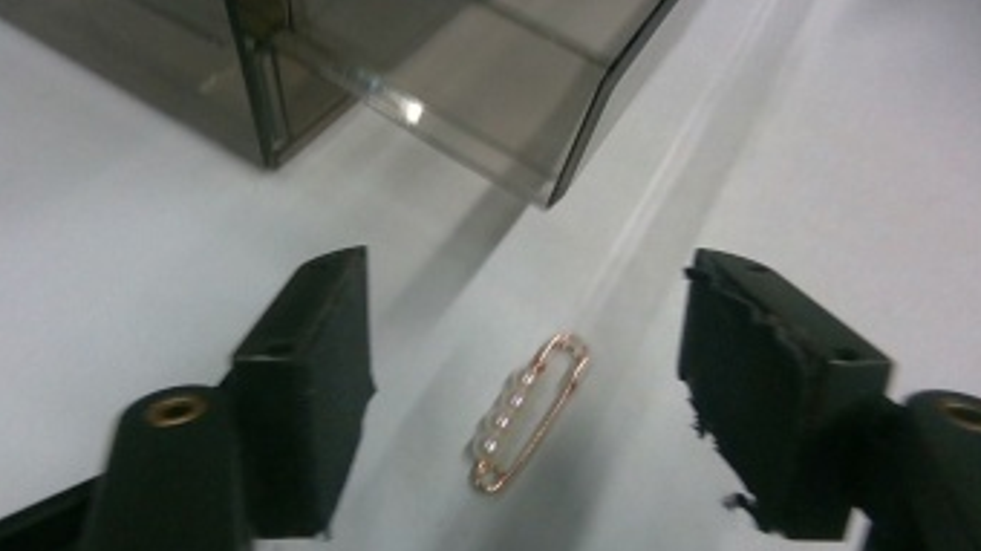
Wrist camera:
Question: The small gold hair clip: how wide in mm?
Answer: 12 mm

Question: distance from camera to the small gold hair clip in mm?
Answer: 120 mm

